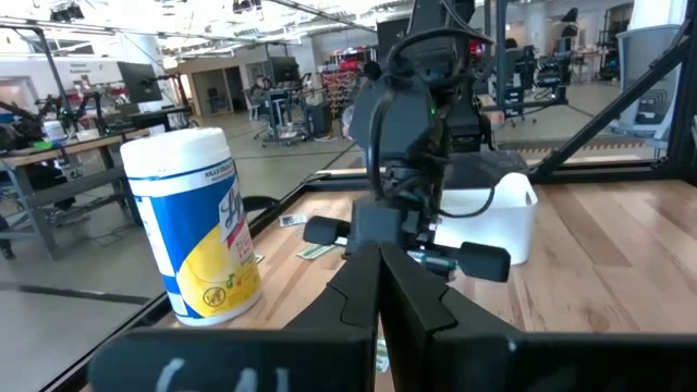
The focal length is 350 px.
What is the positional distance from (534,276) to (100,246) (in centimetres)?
339.9

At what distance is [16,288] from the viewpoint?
7.856 feet

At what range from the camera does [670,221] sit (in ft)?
1.577

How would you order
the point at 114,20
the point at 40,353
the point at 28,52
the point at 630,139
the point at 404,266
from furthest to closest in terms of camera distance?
1. the point at 114,20
2. the point at 28,52
3. the point at 40,353
4. the point at 630,139
5. the point at 404,266

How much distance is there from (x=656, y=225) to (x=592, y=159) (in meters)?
0.280

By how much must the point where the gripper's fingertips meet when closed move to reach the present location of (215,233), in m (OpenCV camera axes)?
(-0.153, 0.017, 0.259)

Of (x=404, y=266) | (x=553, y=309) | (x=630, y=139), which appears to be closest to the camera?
(x=404, y=266)

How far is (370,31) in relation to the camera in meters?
5.014

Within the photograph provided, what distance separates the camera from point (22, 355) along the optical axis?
170.2 centimetres

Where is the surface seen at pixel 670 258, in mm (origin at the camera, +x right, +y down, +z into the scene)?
(366, 68, 401)

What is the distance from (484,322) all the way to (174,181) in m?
0.334

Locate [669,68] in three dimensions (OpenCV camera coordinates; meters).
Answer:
(0.510, -0.211, 0.560)

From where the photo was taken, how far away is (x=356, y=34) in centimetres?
501.2

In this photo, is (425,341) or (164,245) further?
(164,245)

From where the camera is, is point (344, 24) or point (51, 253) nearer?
point (51, 253)

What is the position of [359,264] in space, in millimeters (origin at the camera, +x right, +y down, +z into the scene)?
(2, 16, 86)

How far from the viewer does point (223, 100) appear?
16.916 ft

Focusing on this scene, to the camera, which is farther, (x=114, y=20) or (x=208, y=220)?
(x=114, y=20)

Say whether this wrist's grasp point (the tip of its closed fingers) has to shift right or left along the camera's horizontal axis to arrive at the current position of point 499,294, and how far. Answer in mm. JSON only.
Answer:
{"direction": "right", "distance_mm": 151}

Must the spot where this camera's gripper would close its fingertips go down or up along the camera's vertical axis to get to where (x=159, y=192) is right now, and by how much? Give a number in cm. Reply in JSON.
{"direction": "up", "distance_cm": 2.6}

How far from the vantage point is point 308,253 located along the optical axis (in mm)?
536

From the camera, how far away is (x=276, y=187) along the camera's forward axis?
123.32 inches

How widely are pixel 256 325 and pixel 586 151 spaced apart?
0.731 m

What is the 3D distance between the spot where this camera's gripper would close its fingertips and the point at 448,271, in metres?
0.204

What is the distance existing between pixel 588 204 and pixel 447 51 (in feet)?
1.357

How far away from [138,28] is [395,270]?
18.748 ft

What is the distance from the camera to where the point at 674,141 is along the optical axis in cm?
60.5
